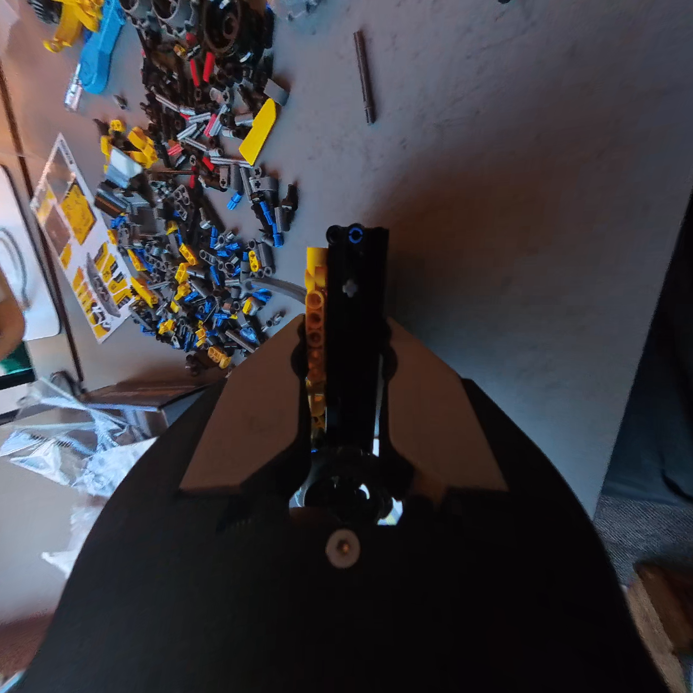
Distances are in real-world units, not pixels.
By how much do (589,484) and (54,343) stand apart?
63.8cm

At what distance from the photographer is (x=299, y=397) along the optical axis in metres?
0.086

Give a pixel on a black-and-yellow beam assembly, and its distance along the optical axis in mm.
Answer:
(347, 300), 116 mm

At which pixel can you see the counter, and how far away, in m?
[506,187], 0.144 m

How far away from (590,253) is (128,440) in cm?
41.6

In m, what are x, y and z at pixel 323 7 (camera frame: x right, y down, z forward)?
(-0.012, -0.187, 0.160)

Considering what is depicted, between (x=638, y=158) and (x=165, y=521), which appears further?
(x=638, y=158)

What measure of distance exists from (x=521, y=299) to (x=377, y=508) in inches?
4.95

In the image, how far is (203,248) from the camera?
24.0 cm

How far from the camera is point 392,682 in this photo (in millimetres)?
37

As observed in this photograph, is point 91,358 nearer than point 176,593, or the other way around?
point 176,593

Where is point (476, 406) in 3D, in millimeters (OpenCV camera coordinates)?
(37, 17, 83)

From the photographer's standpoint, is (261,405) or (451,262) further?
(451,262)

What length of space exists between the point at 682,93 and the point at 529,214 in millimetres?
60

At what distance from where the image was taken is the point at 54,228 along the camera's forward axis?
0.352 m

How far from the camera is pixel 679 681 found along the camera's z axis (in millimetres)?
568

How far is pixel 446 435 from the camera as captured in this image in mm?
75

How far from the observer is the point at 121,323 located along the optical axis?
1.106 ft

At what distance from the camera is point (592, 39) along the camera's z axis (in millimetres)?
118
